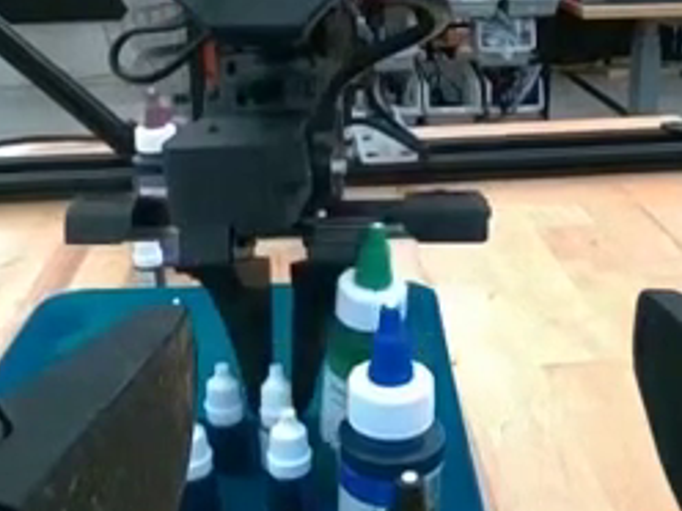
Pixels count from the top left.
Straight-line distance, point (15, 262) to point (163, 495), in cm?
59.8 centimetres
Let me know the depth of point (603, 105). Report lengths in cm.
310.2 centimetres
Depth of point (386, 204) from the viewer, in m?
0.381 metres
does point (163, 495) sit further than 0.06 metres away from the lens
yes
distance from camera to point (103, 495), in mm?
74 millimetres
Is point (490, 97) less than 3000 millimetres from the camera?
yes
